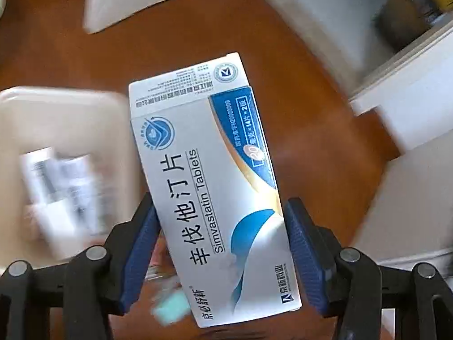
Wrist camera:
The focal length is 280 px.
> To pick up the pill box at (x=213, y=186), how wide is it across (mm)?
49 mm.
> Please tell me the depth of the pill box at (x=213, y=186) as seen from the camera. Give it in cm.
10.4 cm.
